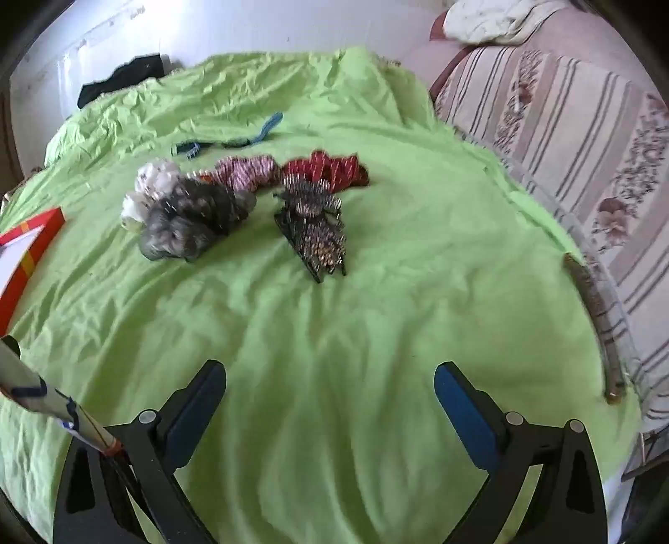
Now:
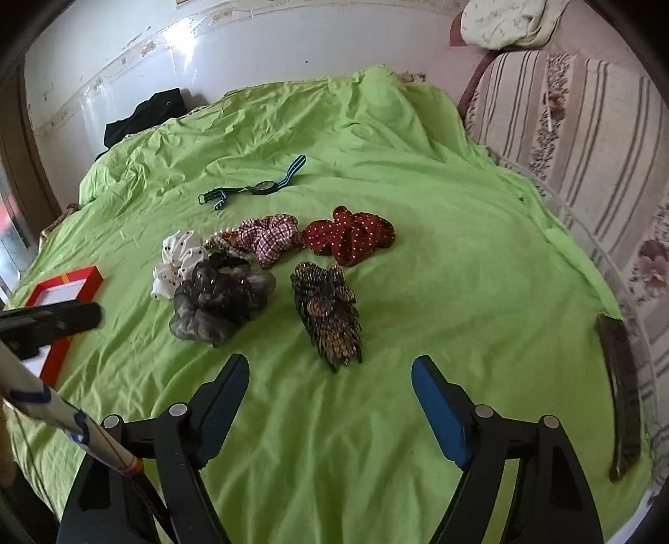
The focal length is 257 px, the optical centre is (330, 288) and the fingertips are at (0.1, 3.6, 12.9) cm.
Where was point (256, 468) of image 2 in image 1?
[237, 387]
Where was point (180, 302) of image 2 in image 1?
[154, 218]
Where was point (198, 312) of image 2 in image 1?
[176, 219]
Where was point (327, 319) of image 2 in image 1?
[313, 227]
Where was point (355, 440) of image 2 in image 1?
[353, 340]
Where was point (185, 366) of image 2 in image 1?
[150, 282]
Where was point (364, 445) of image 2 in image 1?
[363, 345]
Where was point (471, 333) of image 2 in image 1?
[450, 257]
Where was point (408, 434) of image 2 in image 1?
[408, 333]
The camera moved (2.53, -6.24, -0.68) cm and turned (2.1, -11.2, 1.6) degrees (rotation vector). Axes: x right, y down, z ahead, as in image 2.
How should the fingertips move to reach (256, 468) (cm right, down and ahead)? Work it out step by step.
In image 1: (237, 387)
Lens distortion: too large to triangulate
Depth ~ 13.5 cm
Right of the camera ~ -4.9 cm
Down from the camera ~ 12.0 cm
From the fingertips = (right, down, depth) - fingertips = (-4.9, 12.0, 13.5) - (0.1, 3.6, 12.9) = (-5.0, 8.4, 0.6) cm
Would the fingertips close on that exact spot? no
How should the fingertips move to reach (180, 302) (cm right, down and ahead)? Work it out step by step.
In image 1: (154, 218)
Lens distortion: too large to triangulate
Depth ~ 21.5 cm
Right of the camera ~ -14.2 cm
Down from the camera ~ 1.4 cm
From the fingertips = (right, down, depth) - fingertips = (-14.2, 1.4, 21.5) - (0.1, 3.6, 12.9) = (-14.3, -2.2, 8.6) cm
Would the fingertips close on that exact spot? no
